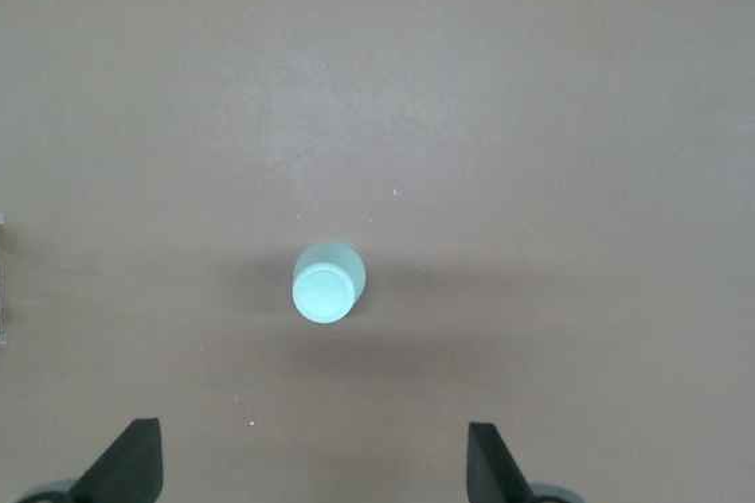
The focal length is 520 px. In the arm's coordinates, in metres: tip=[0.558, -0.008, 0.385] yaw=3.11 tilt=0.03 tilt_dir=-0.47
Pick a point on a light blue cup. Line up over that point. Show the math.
Light blue cup: pixel (328, 271)
Spot straight below the gripper: (348, 276)
Gap right in the picture ≈ -0.018 m
Gap up in the picture ≈ 0.005 m
Picture right, in the arm's axes = (cos(yaw), sin(yaw)) = (cos(3.11), sin(3.11)) = (-1.000, 0.032)
Picture up, in the arm's axes = (-sin(yaw), cos(yaw)) = (-0.032, -1.000)
Move = gap right × picture right + gap up × picture up = -0.018 × (-1.000, 0.032) + 0.005 × (-0.032, -1.000) = (0.018, -0.006) m
Goal = tip + move = (0.558, -0.008) + (0.018, -0.006) = (0.576, -0.014) m
Distance to move = √(0.018² + (-0.006)²) = 0.019 m
Lined up before moving (within 0.02 m)? 0.019 < 0.02, so yes
